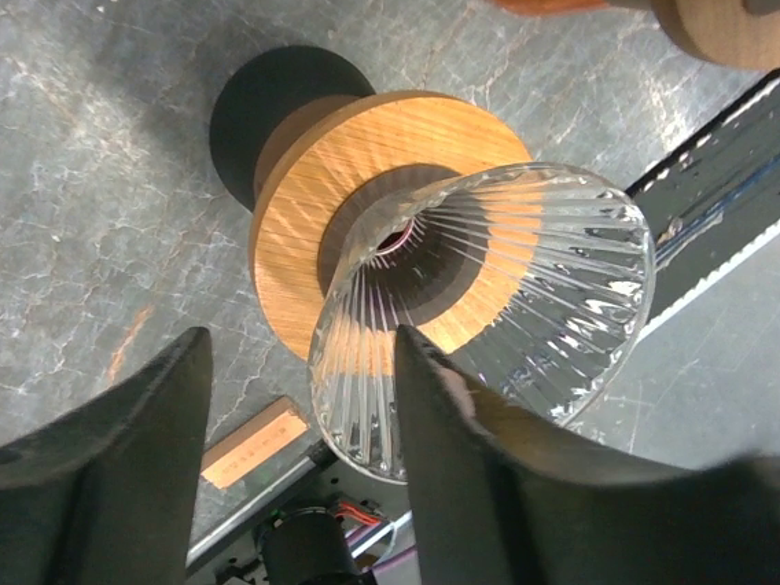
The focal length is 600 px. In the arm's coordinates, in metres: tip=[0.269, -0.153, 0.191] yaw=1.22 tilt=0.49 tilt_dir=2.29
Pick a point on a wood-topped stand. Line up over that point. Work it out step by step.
Wood-topped stand: pixel (322, 143)
Where the gripper would land: (271, 269)
Error right in the image ≈ 0.016 m
Error up in the image ≈ 0.038 m
Image right, in the arm's axes = (cos(yaw), sin(yaw)) = (cos(1.22), sin(1.22)) = (0.344, 0.939)
Image up, in the arm's axes = (-sin(yaw), cos(yaw)) = (-0.939, 0.344)
Move = error right · image right + error up · image up = 0.016 · (0.344, 0.939) + 0.038 · (-0.939, 0.344) = (-0.030, 0.028) m
Target = tip + move = (0.269, -0.153) + (-0.030, 0.028) = (0.239, -0.125) m
Distance to move = √((-0.030)² + 0.028²) = 0.041 m
Already lined up (within 0.02 m)? 0.041 ≥ 0.02, so no
